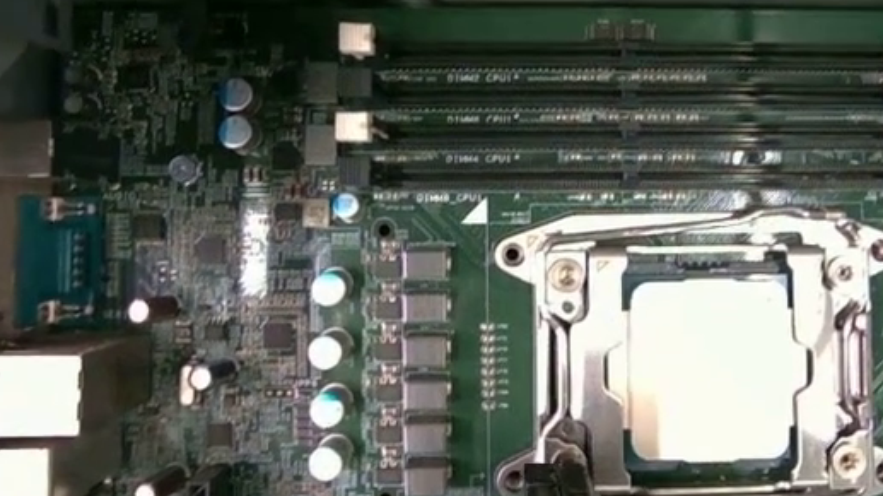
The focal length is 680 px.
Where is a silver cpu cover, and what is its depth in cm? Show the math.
Position in the image: (702, 336)
Opposite edges: (537, 372), (870, 365)
Size in pixels = sqrt((870 - 537)^2 + (372 - 365)^2) = 333 px
Actual size: about 8.3 cm
Distance from the camera = focal length * actual size / size in pixels = 680 * 8.3 / 333 = 16.9 cm
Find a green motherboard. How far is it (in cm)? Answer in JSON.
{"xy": [229, 219], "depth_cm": 16.8}
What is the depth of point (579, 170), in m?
0.170
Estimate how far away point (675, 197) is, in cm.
17.0
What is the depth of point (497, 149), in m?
0.170
